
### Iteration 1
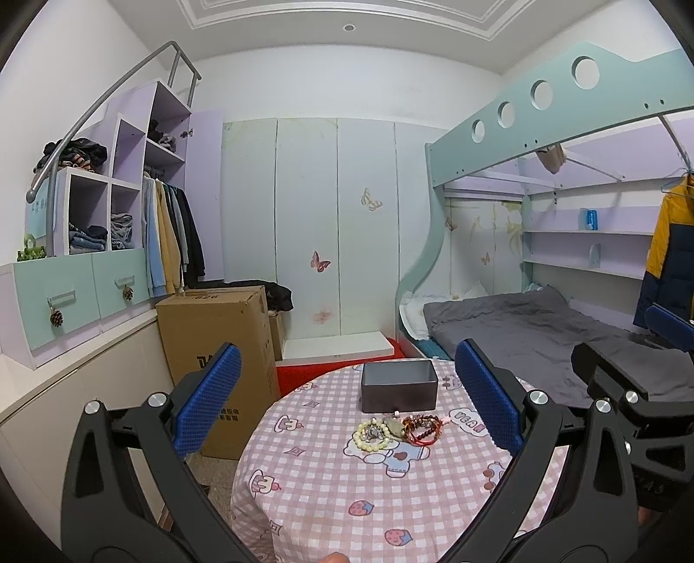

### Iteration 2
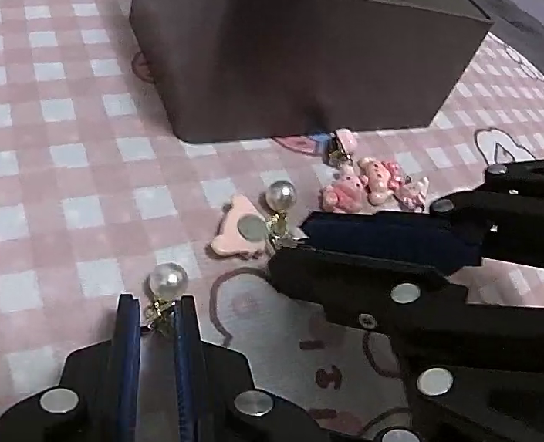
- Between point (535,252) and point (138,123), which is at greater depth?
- Point (138,123).
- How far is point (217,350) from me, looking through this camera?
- ~0.10 m.
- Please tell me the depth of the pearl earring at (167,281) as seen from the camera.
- ~0.13 m.
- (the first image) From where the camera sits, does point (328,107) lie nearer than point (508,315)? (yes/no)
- No.
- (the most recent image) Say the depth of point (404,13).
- ~0.16 m.
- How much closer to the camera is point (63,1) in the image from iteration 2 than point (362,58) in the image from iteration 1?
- 1.36 m.
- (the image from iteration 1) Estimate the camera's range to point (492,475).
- ~0.25 m.
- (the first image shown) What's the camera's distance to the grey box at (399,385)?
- ~0.44 m.
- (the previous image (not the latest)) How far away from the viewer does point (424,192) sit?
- ~1.70 m.
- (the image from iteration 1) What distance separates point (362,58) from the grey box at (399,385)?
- ~2.10 m.
